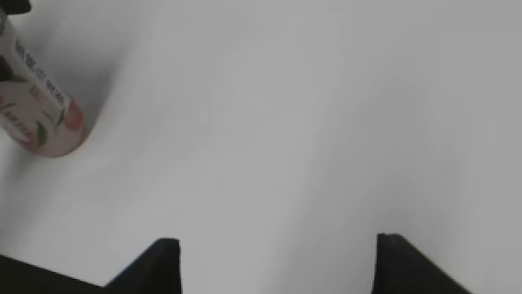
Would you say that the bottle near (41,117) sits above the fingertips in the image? Yes.
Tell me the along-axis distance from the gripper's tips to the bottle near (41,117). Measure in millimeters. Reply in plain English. Looking down the gripper's axis, the fingertips are behind the bottle near (41,117) by 267 millimeters.
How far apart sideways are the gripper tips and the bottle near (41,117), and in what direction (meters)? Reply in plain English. The lateral move that lines the hand up with the bottle near (41,117) is 0.198 meters left.
